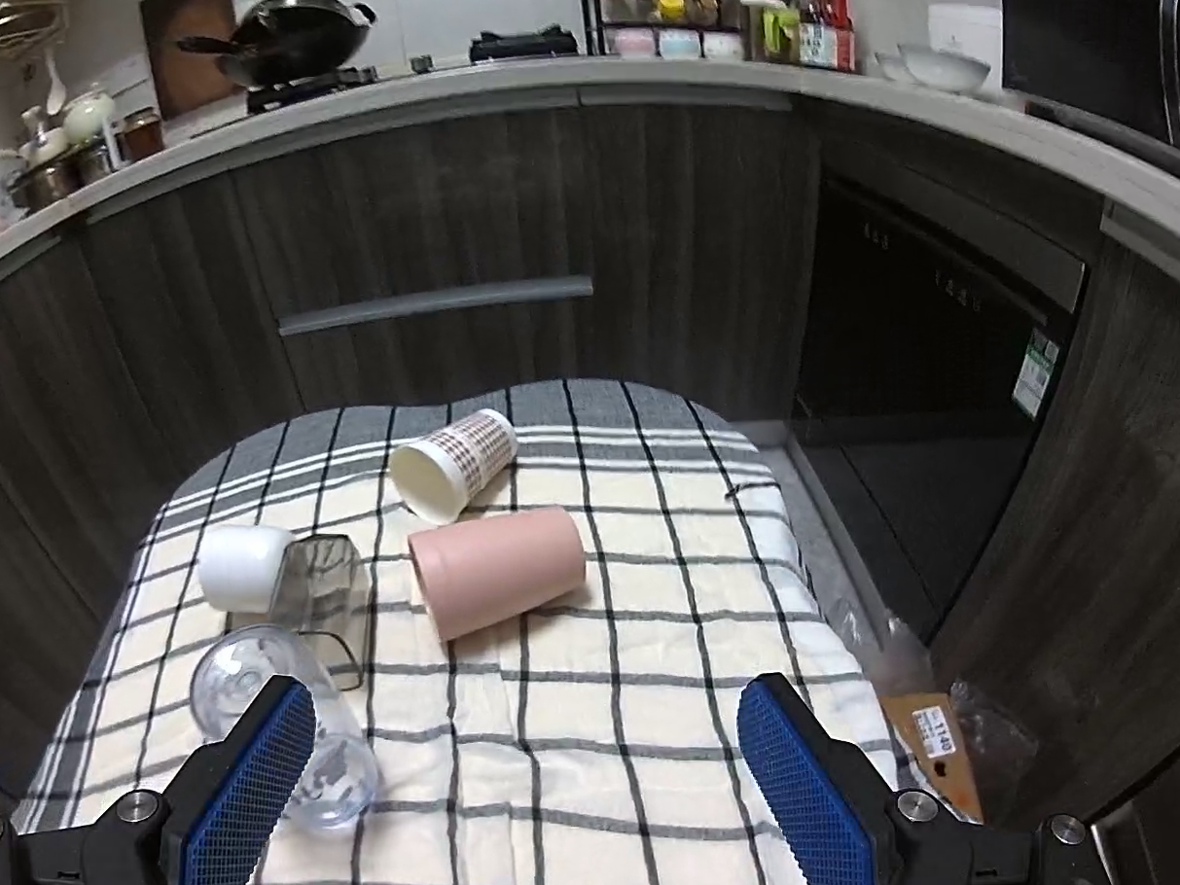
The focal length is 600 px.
Q1. Quick one: in the image, is the white cup at pixel (237, 555) right of the pink cup at pixel (492, 569) or left of it?
A1. left

Q2. From the viewpoint of the camera, is the white cup at pixel (237, 555) to the right or left of the cardboard box at pixel (924, 723)?
A2. left

Q3. The cardboard box at pixel (924, 723) won't move. To reach it, does the pink cup at pixel (492, 569) go up or down in the image?
A3. down

Q4. Is the pink cup at pixel (492, 569) too big across to fit between gripper fingers set to 0.03 m?
A4. yes

